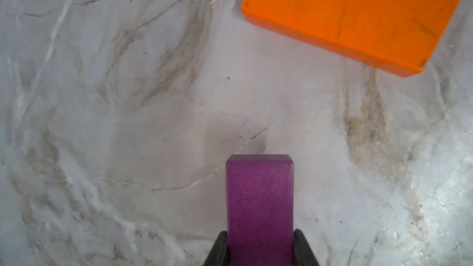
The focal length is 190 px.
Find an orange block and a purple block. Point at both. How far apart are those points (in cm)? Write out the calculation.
Orange block: at (378, 19), depth ≈ 8.1 cm
Purple block: at (260, 175), depth ≈ 7.9 cm
Gap in the image plane ≈ 8.1 cm
Depth gap = 8.1 - 7.9 = 0.2 cm
Total distance = √(gap in the image plane² + depth gap²) = √(8.1² + 0.2²) = 8.1 cm
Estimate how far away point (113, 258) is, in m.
0.157
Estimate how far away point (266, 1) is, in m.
0.091
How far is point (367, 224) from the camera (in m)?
0.106
